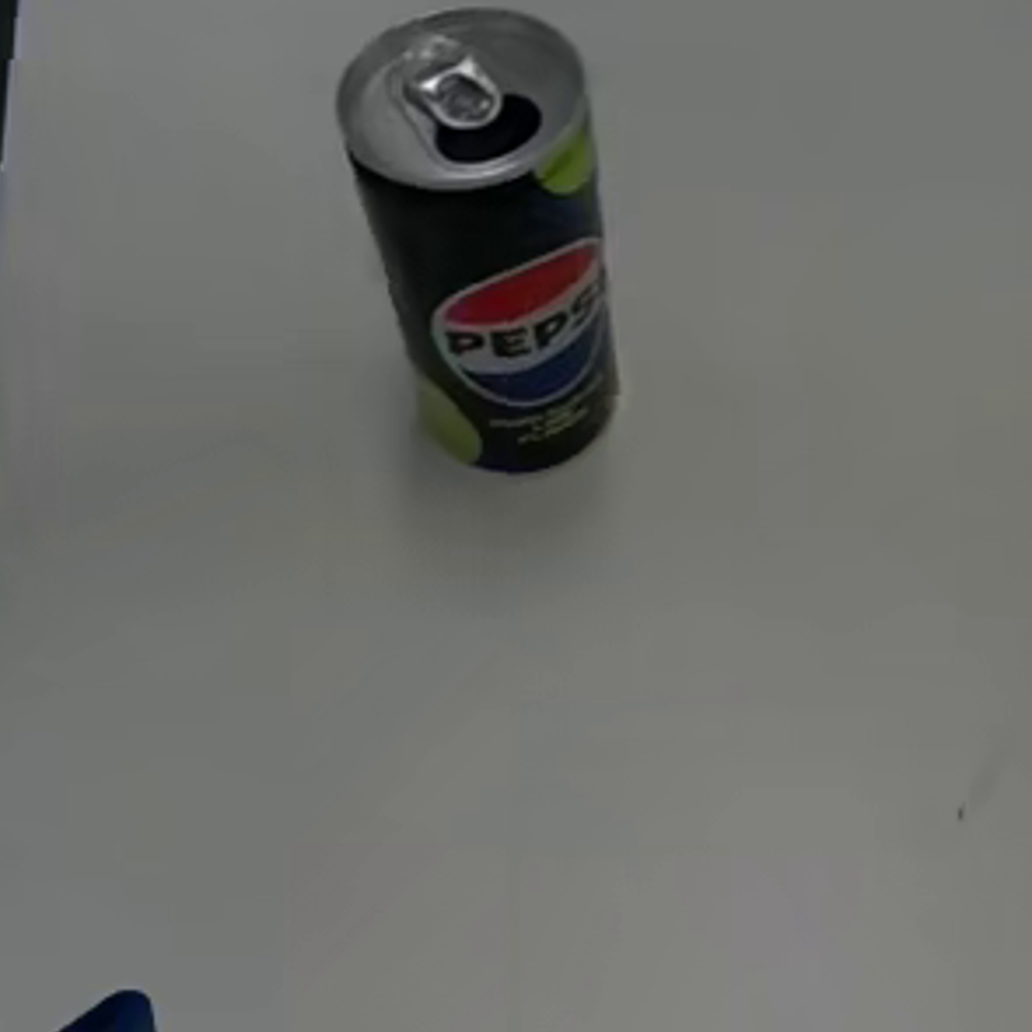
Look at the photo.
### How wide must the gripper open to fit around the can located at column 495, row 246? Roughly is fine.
5 cm.

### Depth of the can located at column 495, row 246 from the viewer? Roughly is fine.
28 cm.

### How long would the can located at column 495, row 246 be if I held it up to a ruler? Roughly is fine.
11 cm.

